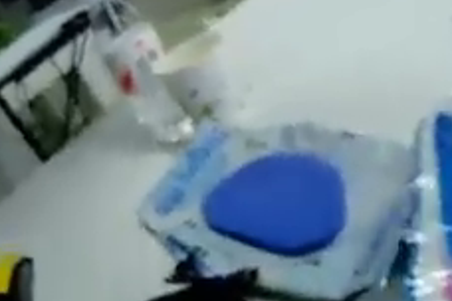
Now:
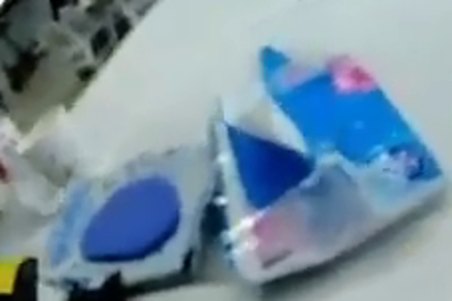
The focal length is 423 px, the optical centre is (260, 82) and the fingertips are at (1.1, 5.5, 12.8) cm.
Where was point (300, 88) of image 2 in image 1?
out of view
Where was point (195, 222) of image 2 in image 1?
[375, 250]
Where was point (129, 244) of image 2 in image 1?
[272, 234]
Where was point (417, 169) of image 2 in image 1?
out of view
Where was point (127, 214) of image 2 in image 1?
[274, 193]
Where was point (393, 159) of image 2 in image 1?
out of view
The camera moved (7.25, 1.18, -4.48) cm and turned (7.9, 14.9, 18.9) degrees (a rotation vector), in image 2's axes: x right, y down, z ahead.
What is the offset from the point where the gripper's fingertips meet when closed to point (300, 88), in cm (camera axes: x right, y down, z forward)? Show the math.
In image 1: out of view, so can't triangulate
Depth by eye ≈ 24.7 cm
Right of the camera = (x - centre x) · depth / focal length = (300 - 260) · 24.7 / 423 = 2.3 cm
Down from the camera = (y - centre y) · depth / focal length = (88 - 82) · 24.7 / 423 = 0.4 cm
Offset = (right, down, depth) - fingertips = (2.3, 0.4, 24.7) - (1.1, 5.5, 12.8) = (1.2, -5.1, 11.9) cm
Between the fingers? no
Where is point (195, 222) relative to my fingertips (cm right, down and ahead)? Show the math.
In image 1: (375, 250)
Lens distortion: too large to triangulate
Depth by eye ≈ 24.4 cm
Right of the camera ≈ -3.9 cm
Down from the camera ≈ 8.5 cm
Offset = (right, down, depth) - fingertips = (-3.9, 8.5, 24.4) - (1.1, 5.5, 12.8) = (-5.0, 3.0, 11.6) cm
Between the fingers? no
